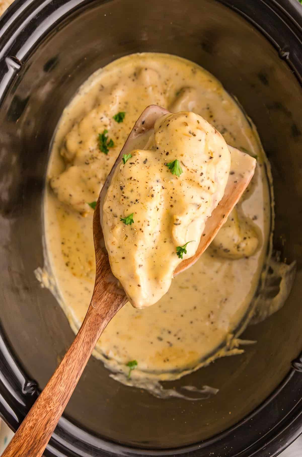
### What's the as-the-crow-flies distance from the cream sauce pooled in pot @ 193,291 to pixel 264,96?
about 15.1cm

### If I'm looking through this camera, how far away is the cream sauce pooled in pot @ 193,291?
about 46.8cm

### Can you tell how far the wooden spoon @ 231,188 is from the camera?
about 39.0cm

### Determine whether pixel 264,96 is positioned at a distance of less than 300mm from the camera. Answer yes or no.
no

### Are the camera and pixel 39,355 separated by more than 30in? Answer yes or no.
no

